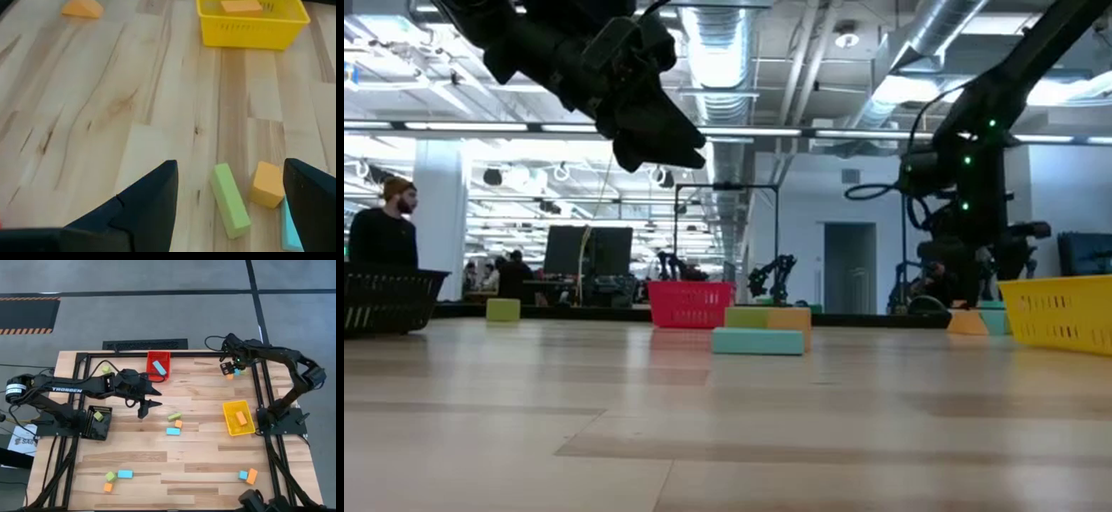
depth at the yellow-green bar at pixel (230, 199) (cm): 24.5
spatial distance the orange cube at pixel (269, 183) to the yellow-green bar at pixel (230, 199) (cm): 4.0
sensor-to-point at (51, 34) distance (cm): 41.9
the point at (67, 12) vs the orange cube at pixel (269, 183) nearer: orange cube at pixel (269, 183)
depth of the point at (319, 146) (cm): 31.1
the point at (92, 28) → the point at (225, 238) length (cm): 33.9
distance camera to the point at (225, 238) (cm): 25.2
the point at (319, 146) to the point at (251, 25) dist (cm): 18.0
